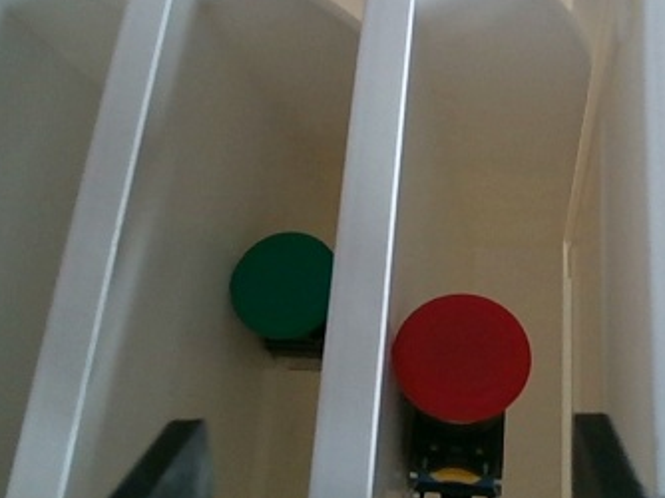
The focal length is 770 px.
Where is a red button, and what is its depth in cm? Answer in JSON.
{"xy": [460, 353], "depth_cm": 21.7}
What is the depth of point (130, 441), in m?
0.19
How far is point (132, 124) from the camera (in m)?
0.19
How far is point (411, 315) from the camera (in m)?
0.22
